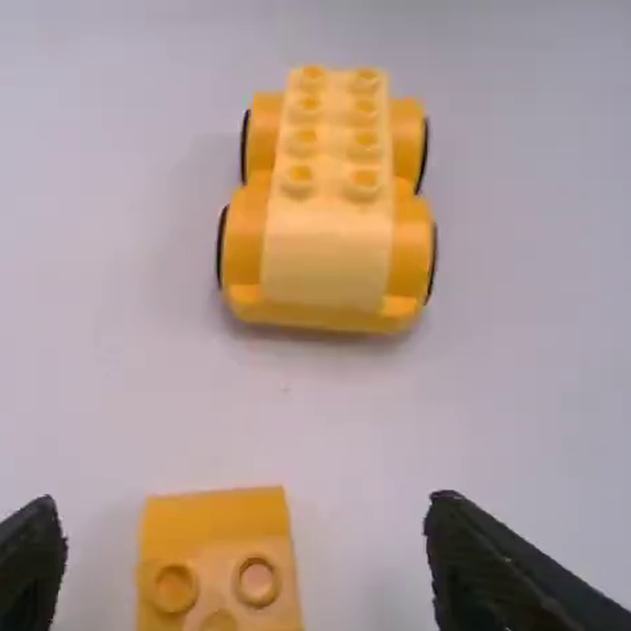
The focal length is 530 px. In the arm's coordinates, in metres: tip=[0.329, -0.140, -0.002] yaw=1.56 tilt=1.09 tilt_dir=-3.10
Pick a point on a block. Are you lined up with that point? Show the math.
Block: at (220, 585)
Spot straight below the gripper: (255, 545)
Error right in the image ≈ -0.007 m
Error up in the image ≈ -0.007 m
Image right, in the arm's axes = (cos(yaw), sin(yaw)) = (cos(1.56), sin(1.56)) = (0.011, 1.000)
Image up, in the arm's axes = (-sin(yaw), cos(yaw)) = (-1.000, 0.011)
Move = error right * image right + error up * image up = -0.007 * (0.011, 1.000) + (-0.007) * (-1.000, 0.011) = (0.007, -0.007) m
New position = tip + move = (0.329, -0.140) + (0.007, -0.007) = (0.336, -0.147) m
Length of the move = sqrt(0.007^2 + (-0.007)^2) = 0.010 m
Lined up (within 0.02 m)? 0.010 < 0.02, so yes
